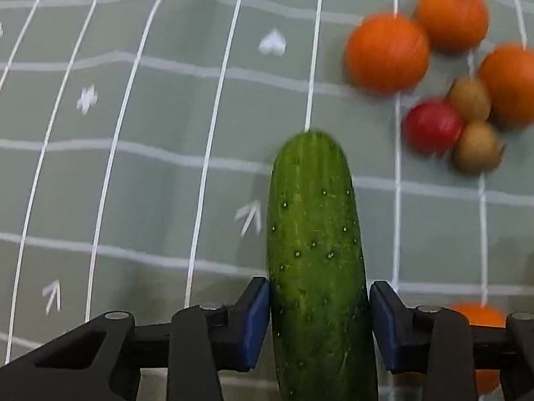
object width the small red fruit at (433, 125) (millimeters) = 30
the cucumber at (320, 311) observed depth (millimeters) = 137
